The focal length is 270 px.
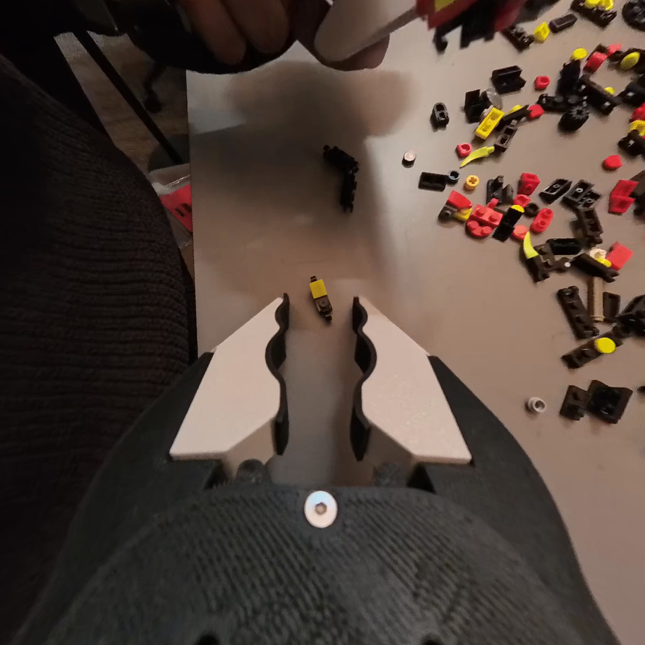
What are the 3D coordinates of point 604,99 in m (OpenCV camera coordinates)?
(0.176, -0.139, 0.169)

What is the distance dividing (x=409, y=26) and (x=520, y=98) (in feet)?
0.32

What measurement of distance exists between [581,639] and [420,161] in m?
0.20

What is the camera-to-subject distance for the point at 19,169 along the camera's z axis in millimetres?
127

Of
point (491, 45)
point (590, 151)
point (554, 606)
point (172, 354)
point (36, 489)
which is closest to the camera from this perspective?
point (554, 606)

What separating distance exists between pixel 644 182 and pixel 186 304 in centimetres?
28.0

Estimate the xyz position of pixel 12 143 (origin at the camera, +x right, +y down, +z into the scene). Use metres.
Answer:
(-0.147, -0.085, 0.129)

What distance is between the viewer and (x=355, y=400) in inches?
3.00

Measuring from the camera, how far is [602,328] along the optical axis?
147 millimetres

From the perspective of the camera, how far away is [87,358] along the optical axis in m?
0.12

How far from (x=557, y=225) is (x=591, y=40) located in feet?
0.47

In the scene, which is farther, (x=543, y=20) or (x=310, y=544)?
(x=543, y=20)

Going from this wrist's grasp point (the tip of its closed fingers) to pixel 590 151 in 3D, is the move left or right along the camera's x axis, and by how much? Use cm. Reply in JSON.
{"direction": "right", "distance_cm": 16.7}

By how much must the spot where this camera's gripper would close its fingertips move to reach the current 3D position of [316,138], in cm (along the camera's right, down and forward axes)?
(-0.4, -10.9, 3.0)

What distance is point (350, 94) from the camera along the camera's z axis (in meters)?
0.19

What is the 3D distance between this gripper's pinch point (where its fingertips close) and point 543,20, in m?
0.25

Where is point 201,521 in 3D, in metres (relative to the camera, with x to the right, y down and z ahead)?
(-0.022, 0.035, 0.048)

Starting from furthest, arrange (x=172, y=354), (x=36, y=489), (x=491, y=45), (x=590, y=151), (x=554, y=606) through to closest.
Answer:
(x=491, y=45), (x=590, y=151), (x=172, y=354), (x=36, y=489), (x=554, y=606)

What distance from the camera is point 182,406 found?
0.242 feet

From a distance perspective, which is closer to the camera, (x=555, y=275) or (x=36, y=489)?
(x=36, y=489)

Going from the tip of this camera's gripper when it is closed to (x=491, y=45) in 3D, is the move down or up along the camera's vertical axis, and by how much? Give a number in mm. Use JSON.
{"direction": "up", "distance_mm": 179}

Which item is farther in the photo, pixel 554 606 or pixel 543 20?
pixel 543 20

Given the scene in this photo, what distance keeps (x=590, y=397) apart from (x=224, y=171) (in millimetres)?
251

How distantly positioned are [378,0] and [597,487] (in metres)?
0.23

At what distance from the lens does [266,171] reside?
180 millimetres

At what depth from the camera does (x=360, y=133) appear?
0.18 meters

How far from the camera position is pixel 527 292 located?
0.15 m
